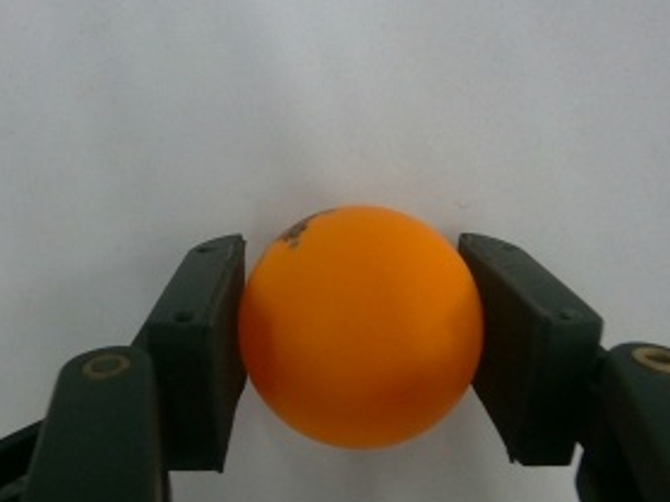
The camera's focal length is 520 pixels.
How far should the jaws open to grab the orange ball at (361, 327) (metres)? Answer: 0.04m.
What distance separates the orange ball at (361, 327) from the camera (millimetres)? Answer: 77mm.
